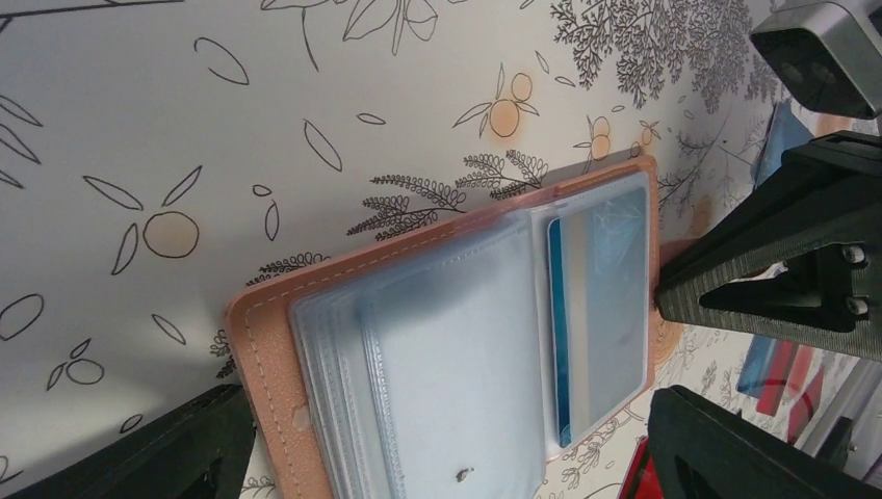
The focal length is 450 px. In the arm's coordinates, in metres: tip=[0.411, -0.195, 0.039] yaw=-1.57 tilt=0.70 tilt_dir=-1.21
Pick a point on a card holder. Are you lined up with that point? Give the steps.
Card holder: at (396, 352)
Where the gripper would land if lowered straight down: (411, 382)
Offset right in the image ≈ -0.003 m
Offset up in the image ≈ 0.008 m
Image right, in the arm's axes = (cos(yaw), sin(yaw)) = (cos(-1.57), sin(-1.57)) = (0.001, -1.000)
Image up, in the arm's axes = (-sin(yaw), cos(yaw)) = (1.000, 0.001)
Move = offset right · image right + offset up · image up = -0.003 · (0.001, -1.000) + 0.008 · (1.000, 0.001) = (0.008, 0.003) m
Target = tip + move = (0.411, -0.195) + (0.008, 0.003) = (0.419, -0.192) m
Distance to move = √(0.008² + 0.003²) = 0.009 m
Lined up (within 0.02 m)? 0.009 < 0.02, so yes
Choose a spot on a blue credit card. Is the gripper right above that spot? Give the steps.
Blue credit card: at (598, 252)
Where the gripper would land if lowered straight down: (411, 382)
Offset right in the image ≈ 0.079 m
Offset up in the image ≈ 0.019 m
Image right, in the arm's axes = (cos(yaw), sin(yaw)) = (cos(-1.57), sin(-1.57)) = (0.001, -1.000)
Image up, in the arm's axes = (-sin(yaw), cos(yaw)) = (1.000, 0.001)
Move = offset right · image right + offset up · image up = 0.079 · (0.001, -1.000) + 0.019 · (1.000, 0.001) = (0.019, -0.079) m
Target = tip + move = (0.411, -0.195) + (0.019, -0.079) = (0.430, -0.274) m
Distance to move = √(0.019² + (-0.079)²) = 0.081 m
Lined up (within 0.02 m)? 0.081 ≥ 0.02, so no
